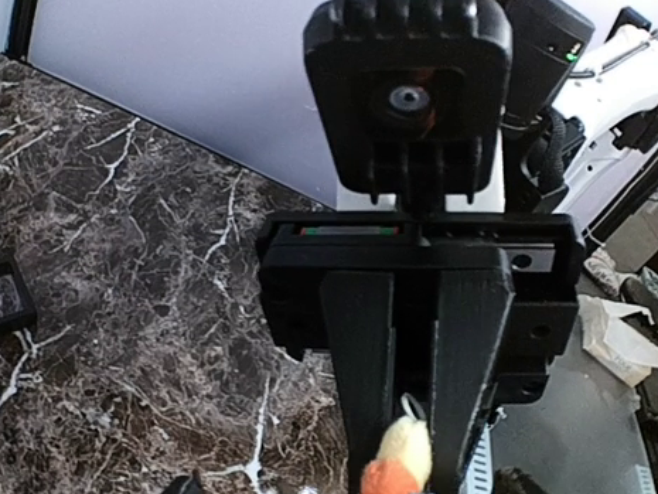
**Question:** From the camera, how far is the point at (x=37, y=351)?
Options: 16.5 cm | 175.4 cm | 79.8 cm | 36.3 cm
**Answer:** 36.3 cm

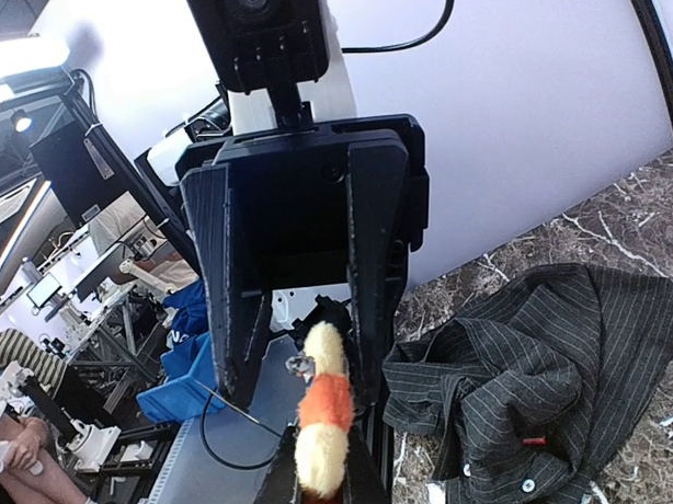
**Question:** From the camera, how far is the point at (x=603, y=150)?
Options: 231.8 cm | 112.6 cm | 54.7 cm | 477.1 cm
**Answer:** 54.7 cm

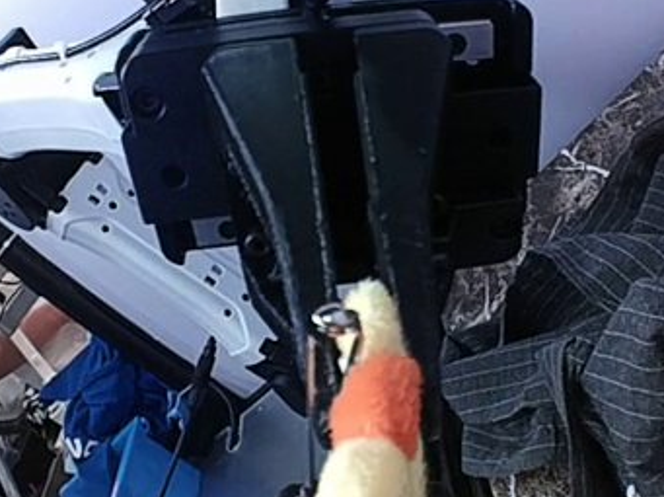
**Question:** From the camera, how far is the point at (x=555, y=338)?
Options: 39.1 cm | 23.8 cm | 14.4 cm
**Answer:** 39.1 cm

